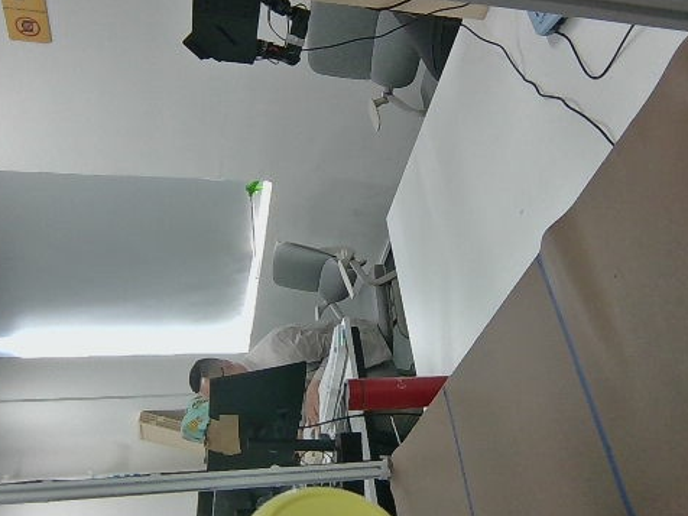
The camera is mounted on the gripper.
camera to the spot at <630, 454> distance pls 26.7 inches
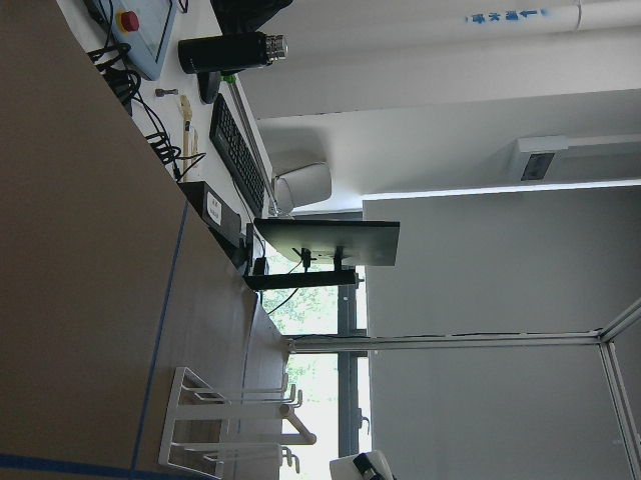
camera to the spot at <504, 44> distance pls 90.9 inches
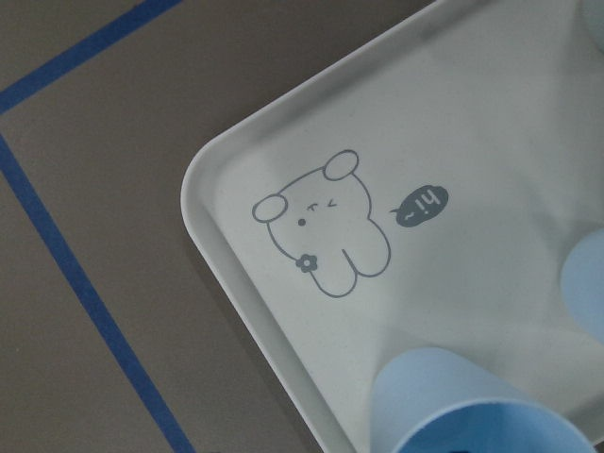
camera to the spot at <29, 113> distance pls 8.7 inches
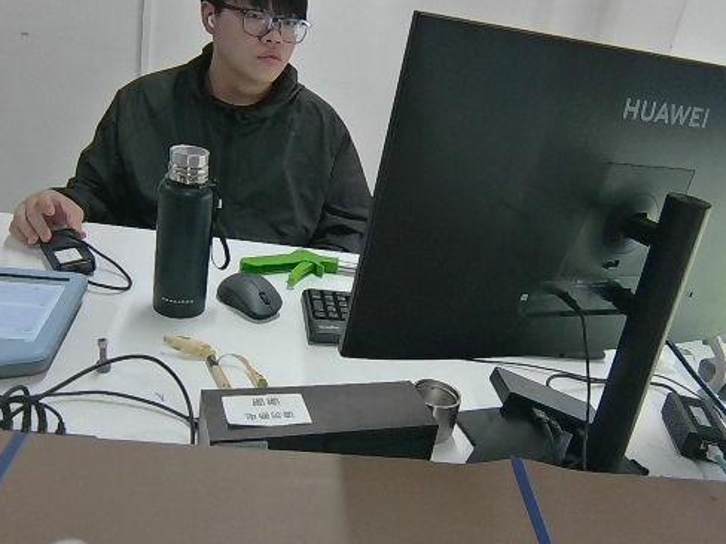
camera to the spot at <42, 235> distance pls 40.8 inches
